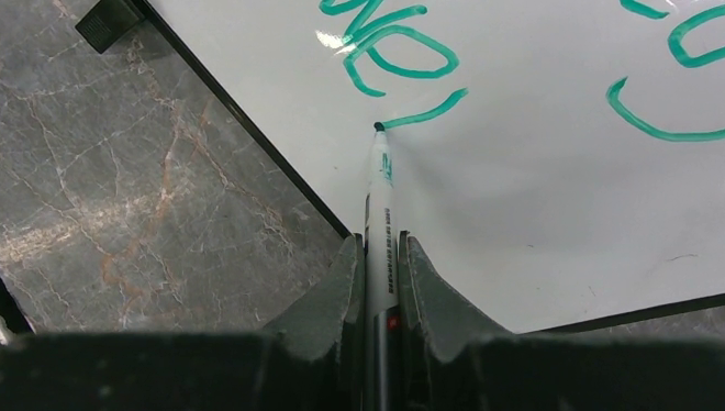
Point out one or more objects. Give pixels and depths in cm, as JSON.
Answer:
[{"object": "slender white marker", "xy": [379, 213], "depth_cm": 14.7}]

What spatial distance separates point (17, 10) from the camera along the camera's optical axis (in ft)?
0.648

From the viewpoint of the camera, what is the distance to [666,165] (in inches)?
6.00

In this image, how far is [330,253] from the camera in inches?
10.07

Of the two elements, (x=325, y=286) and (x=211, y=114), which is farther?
(x=211, y=114)

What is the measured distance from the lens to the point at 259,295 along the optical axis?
0.252 metres

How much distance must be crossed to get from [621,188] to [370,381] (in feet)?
0.389

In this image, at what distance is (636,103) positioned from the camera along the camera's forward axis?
144mm

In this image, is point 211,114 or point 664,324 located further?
point 664,324

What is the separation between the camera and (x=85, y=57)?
20.7cm

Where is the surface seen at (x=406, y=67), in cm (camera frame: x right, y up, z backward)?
(1.6, 4.8, -16.4)

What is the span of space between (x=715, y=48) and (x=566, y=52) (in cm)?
4.0

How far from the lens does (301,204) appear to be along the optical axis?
0.806ft

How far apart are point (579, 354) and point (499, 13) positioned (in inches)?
5.19

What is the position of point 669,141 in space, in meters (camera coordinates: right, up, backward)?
(0.100, 0.021, -0.147)

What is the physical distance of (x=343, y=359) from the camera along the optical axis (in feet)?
0.251

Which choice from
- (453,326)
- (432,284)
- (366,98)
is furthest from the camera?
(366,98)

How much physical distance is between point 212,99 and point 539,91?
0.147 metres
